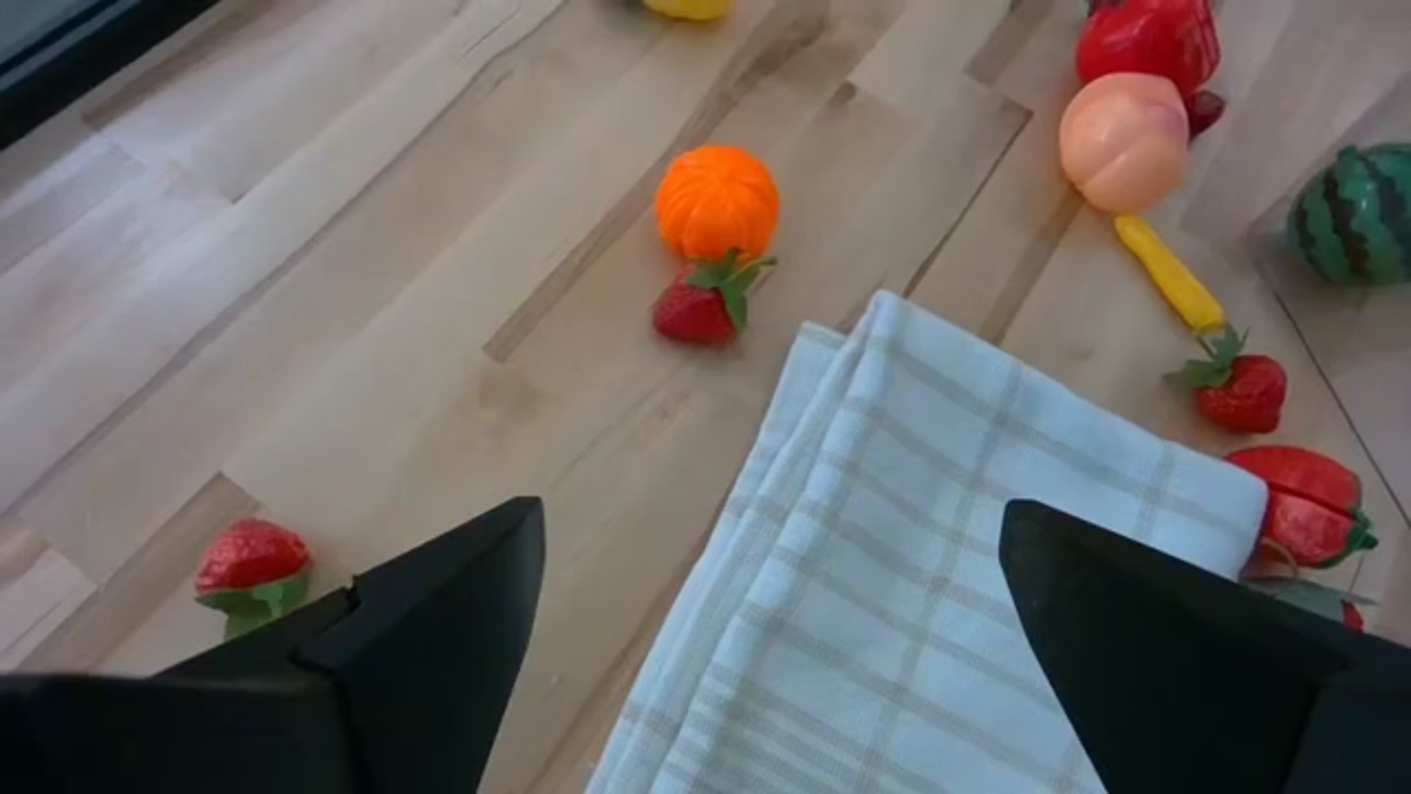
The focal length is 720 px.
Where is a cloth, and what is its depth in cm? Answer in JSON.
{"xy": [841, 676], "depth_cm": 23.4}
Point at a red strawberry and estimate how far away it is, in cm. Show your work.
Position in the image: (1242, 382)
Opposite edges: (1212, 421), (1256, 355)
Span in the image = √((1256 − 1212)² + (421 − 355)²) = 79 px
True span ≈ 3.2 cm
Depth = focal length × true span / span in the image = 720 × 3.2 / 79 = 29.2 cm
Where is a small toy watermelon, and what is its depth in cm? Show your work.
Position in the image: (1350, 217)
Opposite edges: (1348, 148), (1348, 283)
Span in the image = 283 − 148 = 135 px
True span ≈ 5.9 cm
Depth = focal length × true span / span in the image = 720 × 5.9 / 135 = 31.5 cm
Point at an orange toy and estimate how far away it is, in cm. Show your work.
Position in the image: (717, 195)
Opposite edges: (655, 204), (779, 204)
Span in the image = 779 − 655 = 124 px
True span ≈ 5.1 cm
Depth = focal length × true span / span in the image = 720 × 5.1 / 124 = 29.6 cm
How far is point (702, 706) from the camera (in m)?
0.223
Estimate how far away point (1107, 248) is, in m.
0.336
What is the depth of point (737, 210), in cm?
28.9
